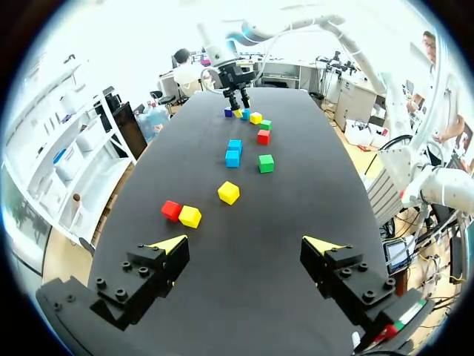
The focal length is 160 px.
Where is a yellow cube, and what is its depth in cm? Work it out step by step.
Pixel: (229, 192)
Edge pixels: (222, 200), (236, 185)
Apparent span = √((236 - 222)² + (200 - 185)²) = 21 px
Actual span ≈ 4.1 cm
Depth = focal length × actual span / apparent span = 160 × 4.1 / 21 = 31.2 cm
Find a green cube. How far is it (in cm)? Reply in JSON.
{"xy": [265, 161], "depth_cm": 35.5}
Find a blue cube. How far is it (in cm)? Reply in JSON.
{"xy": [232, 157], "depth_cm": 37.0}
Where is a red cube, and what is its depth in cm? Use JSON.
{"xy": [172, 209], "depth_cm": 28.5}
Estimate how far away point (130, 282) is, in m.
0.044
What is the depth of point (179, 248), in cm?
9.0
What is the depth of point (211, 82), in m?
2.005
